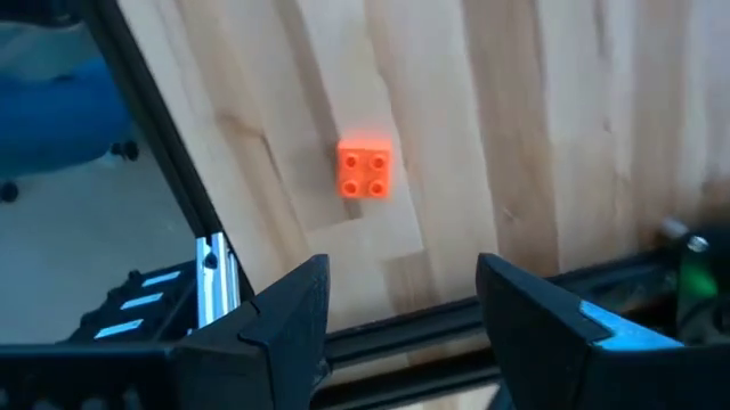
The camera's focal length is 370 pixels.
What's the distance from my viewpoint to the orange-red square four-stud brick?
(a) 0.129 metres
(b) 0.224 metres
b
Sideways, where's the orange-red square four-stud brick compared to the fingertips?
left by 0.015 metres
